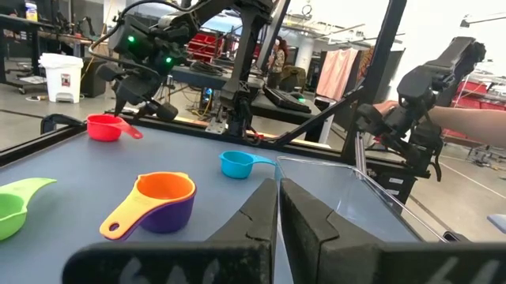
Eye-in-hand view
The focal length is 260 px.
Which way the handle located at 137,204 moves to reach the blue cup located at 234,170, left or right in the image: right.
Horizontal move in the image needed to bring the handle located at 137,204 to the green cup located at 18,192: left.
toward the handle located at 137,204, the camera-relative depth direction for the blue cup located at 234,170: closer
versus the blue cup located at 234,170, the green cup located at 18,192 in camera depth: closer
